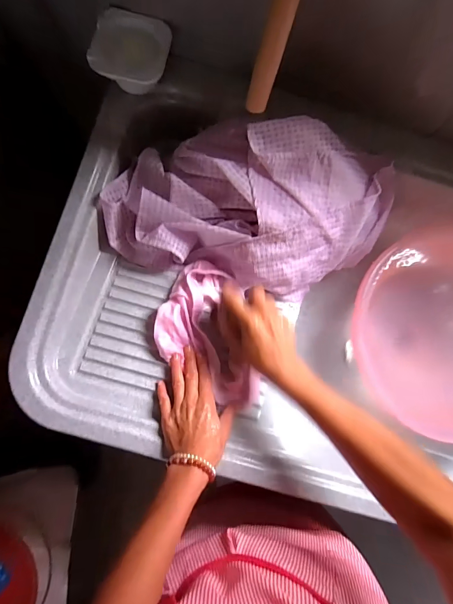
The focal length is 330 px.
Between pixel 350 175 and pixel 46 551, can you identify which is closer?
pixel 350 175

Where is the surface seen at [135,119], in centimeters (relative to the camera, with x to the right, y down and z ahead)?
(-13.1, -26.4, 47.4)

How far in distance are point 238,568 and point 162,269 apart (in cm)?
38.7

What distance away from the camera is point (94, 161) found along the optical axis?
1.504 feet

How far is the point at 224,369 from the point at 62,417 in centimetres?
22.2

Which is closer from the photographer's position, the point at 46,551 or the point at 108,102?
the point at 108,102

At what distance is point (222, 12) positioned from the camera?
0.428 meters

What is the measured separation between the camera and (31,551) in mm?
775

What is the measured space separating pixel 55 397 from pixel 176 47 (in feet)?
1.637

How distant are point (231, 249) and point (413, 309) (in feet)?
1.157

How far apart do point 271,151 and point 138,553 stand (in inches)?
18.73

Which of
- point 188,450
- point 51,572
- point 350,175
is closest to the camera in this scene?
point 188,450

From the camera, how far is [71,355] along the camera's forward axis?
46.5 centimetres

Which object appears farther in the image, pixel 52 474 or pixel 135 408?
pixel 52 474

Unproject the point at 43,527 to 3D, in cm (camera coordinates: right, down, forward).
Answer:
(-44.8, 55.2, 80.3)

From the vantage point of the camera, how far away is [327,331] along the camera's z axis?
64.3cm

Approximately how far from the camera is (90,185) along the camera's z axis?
45.5cm

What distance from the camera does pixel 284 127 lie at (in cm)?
41.9

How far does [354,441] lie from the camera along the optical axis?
0.329m

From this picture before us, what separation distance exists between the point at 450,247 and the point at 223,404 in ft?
1.479

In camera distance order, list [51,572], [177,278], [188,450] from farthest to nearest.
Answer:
[51,572] → [177,278] → [188,450]

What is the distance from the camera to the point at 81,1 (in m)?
0.443

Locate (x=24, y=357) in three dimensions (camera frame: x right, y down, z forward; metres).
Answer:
(-0.259, 0.071, 0.421)
